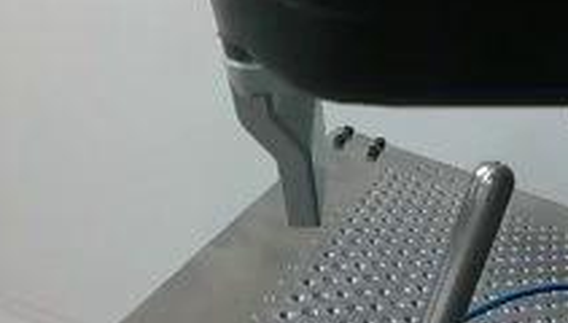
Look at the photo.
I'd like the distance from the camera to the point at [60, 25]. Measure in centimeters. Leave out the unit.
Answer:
130.7
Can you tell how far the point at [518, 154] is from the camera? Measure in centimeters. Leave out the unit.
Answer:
111.9
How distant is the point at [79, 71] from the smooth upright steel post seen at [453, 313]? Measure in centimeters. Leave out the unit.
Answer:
116.8
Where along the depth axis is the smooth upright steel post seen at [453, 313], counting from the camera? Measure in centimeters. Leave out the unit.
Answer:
22.1
